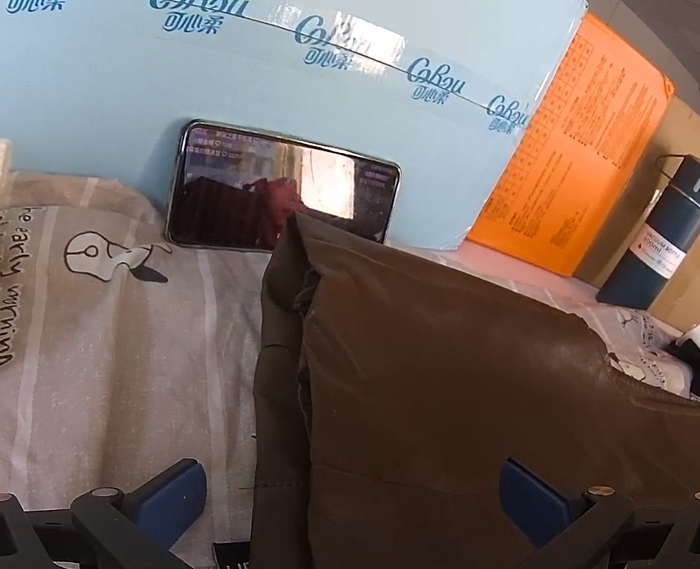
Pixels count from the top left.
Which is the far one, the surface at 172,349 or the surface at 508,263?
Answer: surface at 508,263
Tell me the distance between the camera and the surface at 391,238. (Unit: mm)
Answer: 401
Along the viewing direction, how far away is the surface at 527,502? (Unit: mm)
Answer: 108
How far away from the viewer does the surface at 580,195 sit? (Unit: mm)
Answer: 508
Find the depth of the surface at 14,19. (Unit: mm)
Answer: 175
